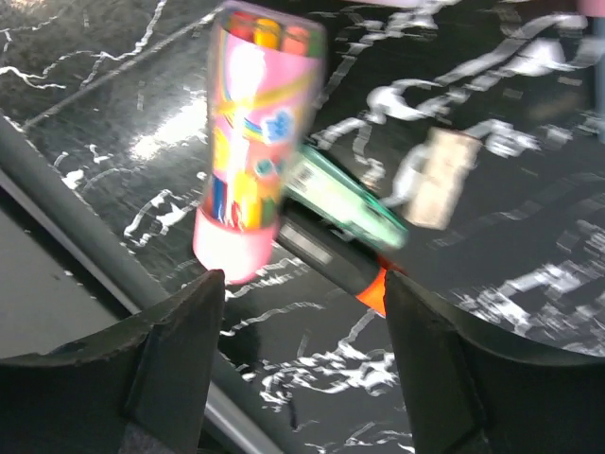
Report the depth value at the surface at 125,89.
18.6 centimeters
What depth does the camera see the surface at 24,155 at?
20.1 centimeters
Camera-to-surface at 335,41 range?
17.9 centimeters
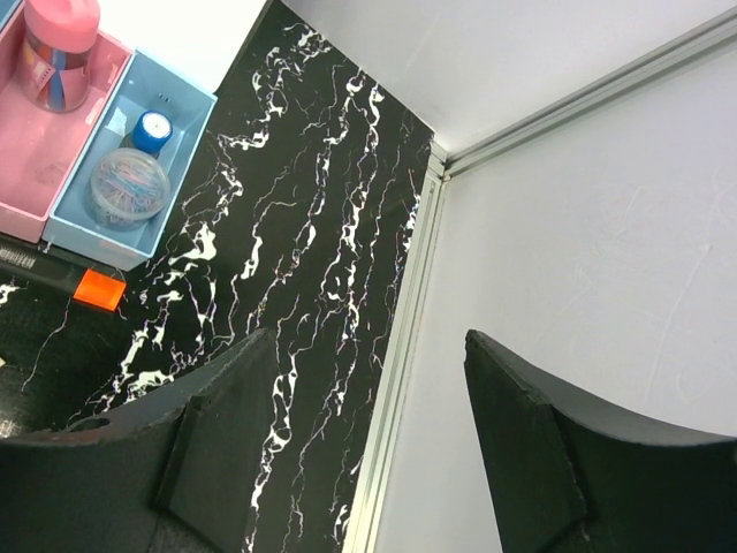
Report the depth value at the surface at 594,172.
55.4 centimeters
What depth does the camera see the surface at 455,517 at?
50.0 centimeters
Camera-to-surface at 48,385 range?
35.9 centimeters
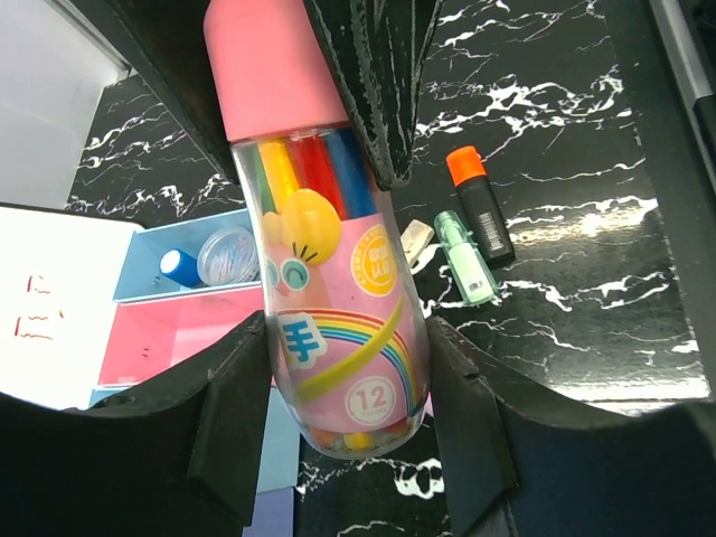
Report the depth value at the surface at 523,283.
33.2 centimeters
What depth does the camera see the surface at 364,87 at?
9.0 centimeters
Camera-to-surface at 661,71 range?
35.9 centimeters
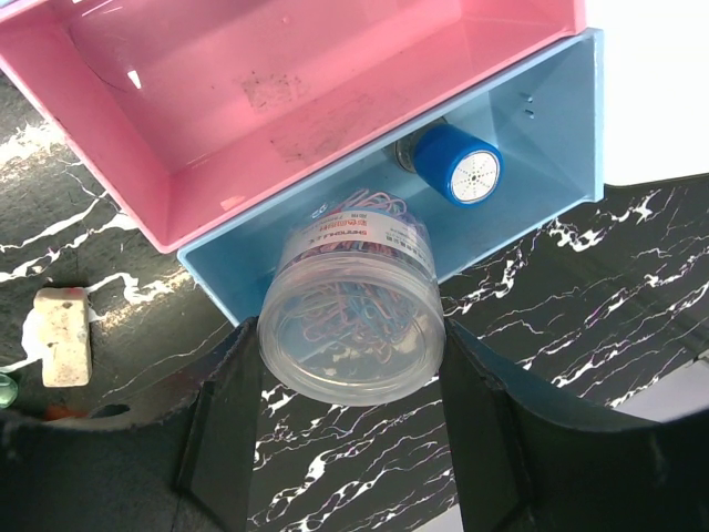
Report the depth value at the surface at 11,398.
22.1 centimeters
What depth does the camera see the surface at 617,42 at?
19.9 centimeters
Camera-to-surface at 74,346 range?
21.6 centimeters
